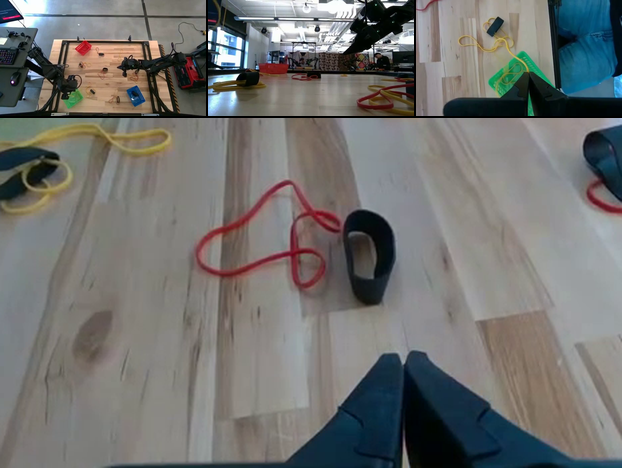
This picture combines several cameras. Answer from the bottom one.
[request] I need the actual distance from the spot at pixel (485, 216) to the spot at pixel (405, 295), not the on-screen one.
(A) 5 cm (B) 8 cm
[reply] B
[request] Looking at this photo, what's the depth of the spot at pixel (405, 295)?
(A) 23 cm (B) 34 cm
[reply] A
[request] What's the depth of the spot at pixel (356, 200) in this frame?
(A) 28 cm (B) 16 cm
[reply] A
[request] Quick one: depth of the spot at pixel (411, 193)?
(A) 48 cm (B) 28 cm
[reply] B
